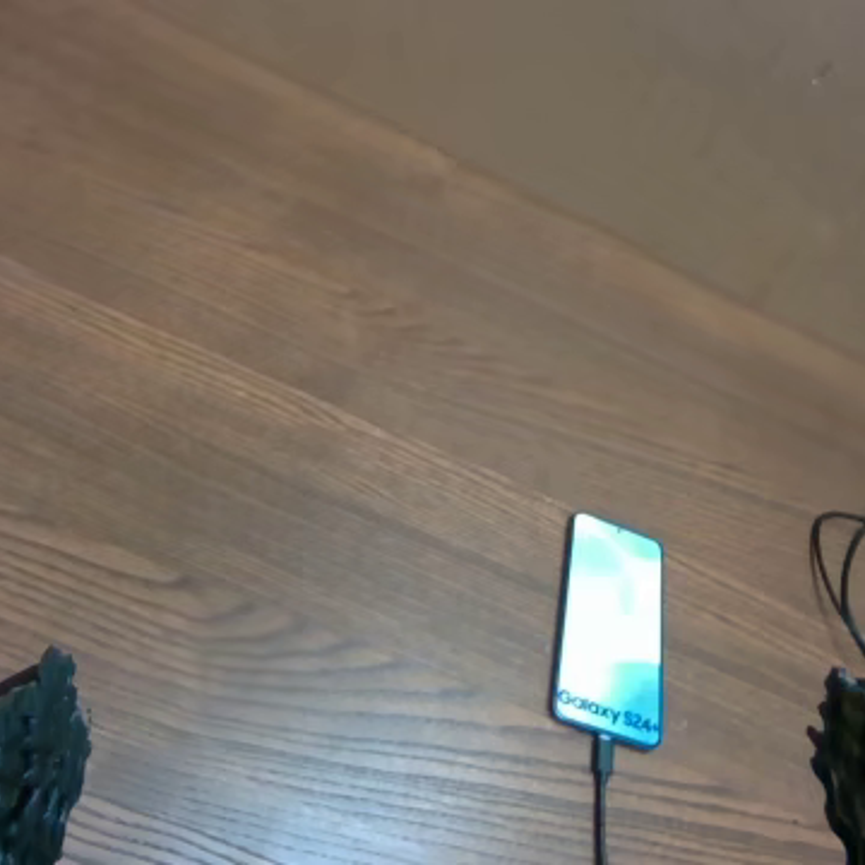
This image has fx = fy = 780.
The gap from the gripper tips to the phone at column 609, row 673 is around 43 centimeters.
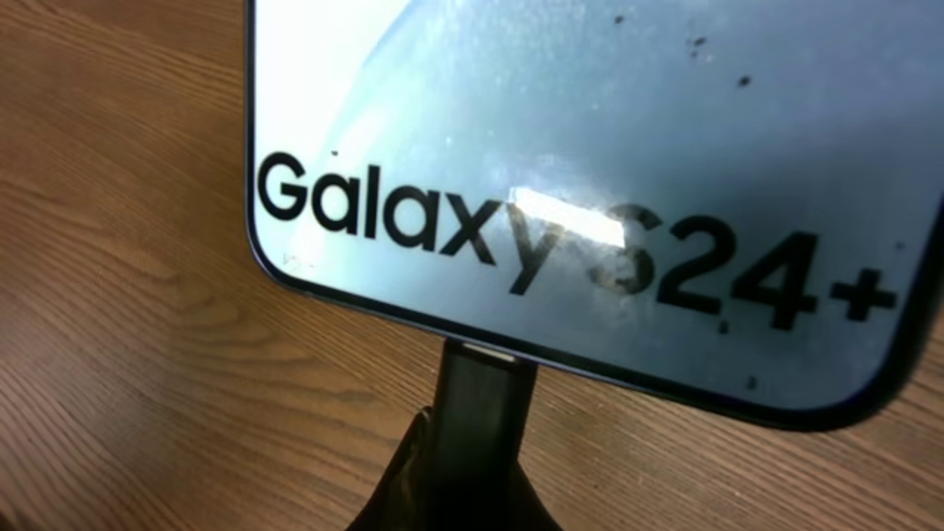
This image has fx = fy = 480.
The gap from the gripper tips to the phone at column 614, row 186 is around 6 centimeters.
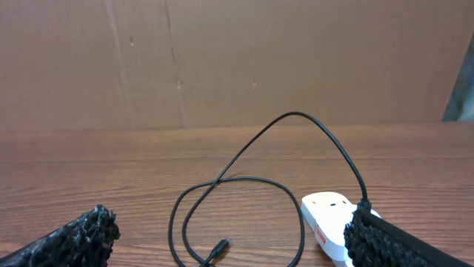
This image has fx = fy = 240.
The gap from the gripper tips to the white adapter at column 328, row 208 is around 26 centimeters.
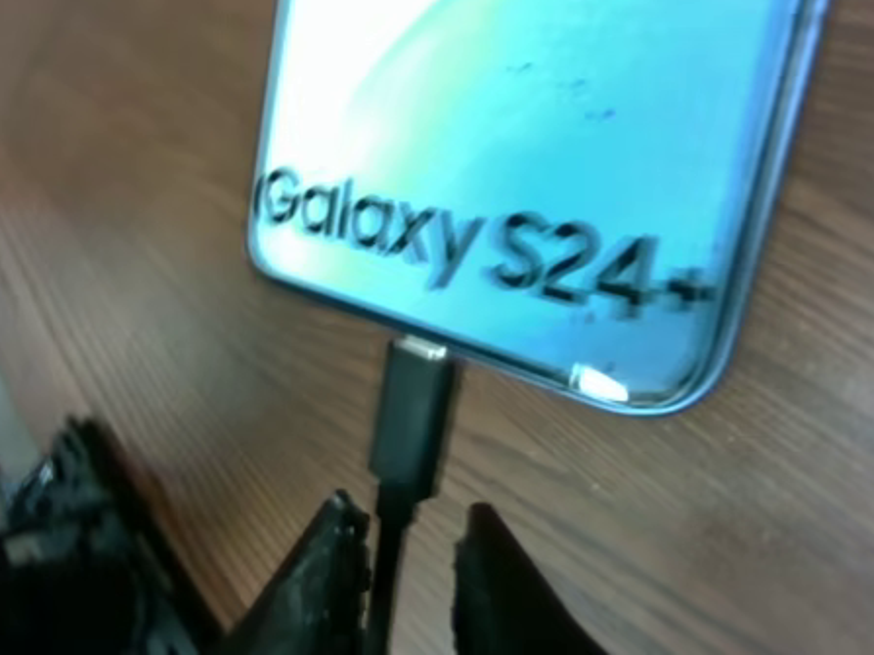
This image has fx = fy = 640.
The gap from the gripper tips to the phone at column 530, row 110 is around 6 centimeters.
